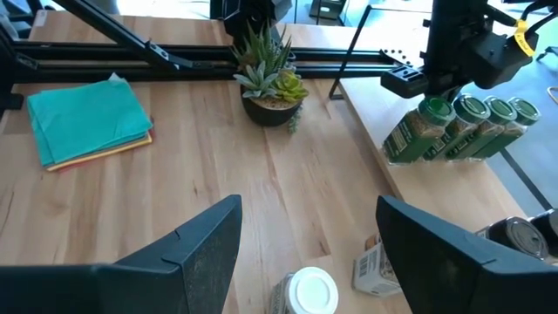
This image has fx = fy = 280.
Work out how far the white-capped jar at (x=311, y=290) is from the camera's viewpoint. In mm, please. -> Along the camera's viewing axis, the white-capped jar at (x=311, y=290) is 242 millimeters out.
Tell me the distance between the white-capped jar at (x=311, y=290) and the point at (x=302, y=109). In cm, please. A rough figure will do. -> The real-world distance between the white-capped jar at (x=311, y=290) and the point at (x=302, y=109) is approximately 34 centimeters.
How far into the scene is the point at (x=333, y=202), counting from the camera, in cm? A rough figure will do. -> The range from the camera to the point at (x=333, y=202) is 42 centimeters.
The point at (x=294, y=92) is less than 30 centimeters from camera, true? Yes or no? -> no
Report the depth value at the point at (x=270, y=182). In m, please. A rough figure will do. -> From where the picture was taken, the point at (x=270, y=182) is about 0.42 meters away.
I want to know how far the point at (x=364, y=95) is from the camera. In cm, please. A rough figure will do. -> In this image, the depth of the point at (x=364, y=95) is roughly 51 centimeters.
